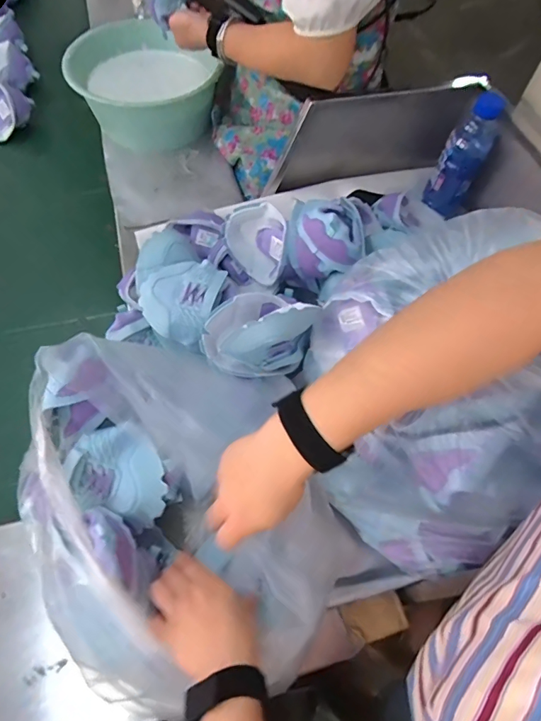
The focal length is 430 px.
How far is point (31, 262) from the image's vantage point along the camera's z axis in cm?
78.9

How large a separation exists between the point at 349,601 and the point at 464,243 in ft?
1.386

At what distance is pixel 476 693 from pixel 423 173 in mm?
856

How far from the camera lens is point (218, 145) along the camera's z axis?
2.977ft

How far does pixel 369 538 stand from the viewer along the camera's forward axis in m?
0.516

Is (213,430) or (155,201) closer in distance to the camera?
(213,430)

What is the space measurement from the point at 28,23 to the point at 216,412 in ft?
4.644

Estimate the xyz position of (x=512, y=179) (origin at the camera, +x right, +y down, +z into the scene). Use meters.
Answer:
(0.410, -0.306, 0.729)

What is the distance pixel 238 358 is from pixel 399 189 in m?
0.538

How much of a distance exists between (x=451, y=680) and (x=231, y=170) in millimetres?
899

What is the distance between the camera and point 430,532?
476 mm

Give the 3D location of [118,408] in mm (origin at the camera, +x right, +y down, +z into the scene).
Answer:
(-170, 53, 482)

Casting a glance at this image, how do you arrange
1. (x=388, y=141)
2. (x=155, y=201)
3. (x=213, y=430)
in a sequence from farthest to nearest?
(x=388, y=141), (x=155, y=201), (x=213, y=430)

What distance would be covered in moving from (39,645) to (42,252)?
2.079 feet

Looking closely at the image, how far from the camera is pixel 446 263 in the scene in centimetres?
43.3

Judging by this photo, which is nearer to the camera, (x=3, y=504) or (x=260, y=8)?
(x=3, y=504)

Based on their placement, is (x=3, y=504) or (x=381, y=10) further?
(x=381, y=10)

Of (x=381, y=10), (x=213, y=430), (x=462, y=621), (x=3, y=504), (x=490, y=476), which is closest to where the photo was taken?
(x=462, y=621)

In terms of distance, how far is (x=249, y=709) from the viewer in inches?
12.68

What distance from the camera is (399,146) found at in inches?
37.85

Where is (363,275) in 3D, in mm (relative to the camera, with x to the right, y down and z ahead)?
(103, -93, 474)

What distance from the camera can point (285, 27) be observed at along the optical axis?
62.1 cm

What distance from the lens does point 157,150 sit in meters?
0.883
